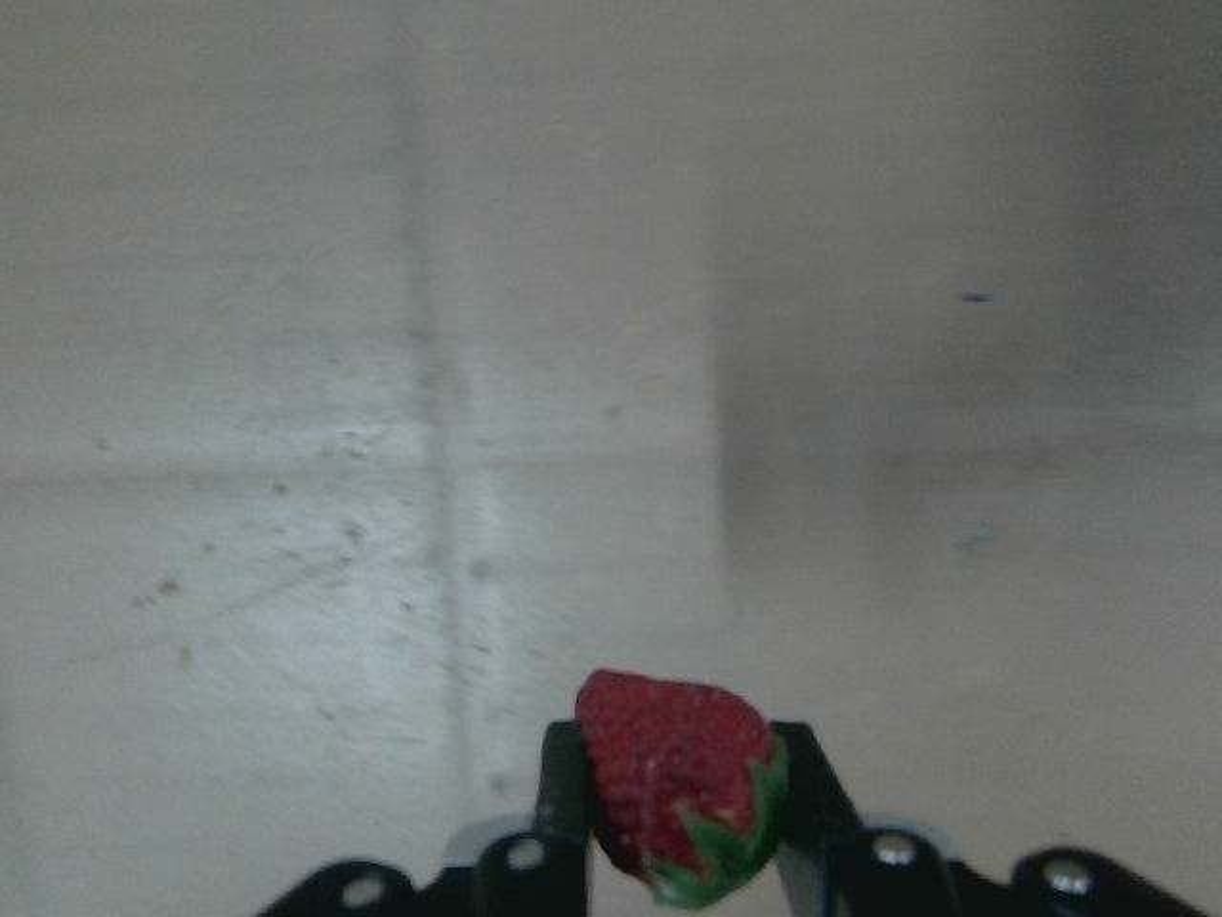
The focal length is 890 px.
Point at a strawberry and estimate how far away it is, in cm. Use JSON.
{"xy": [690, 765], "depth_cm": 12.9}
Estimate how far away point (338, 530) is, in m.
0.229
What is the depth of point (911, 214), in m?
0.211
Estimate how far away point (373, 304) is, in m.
0.219
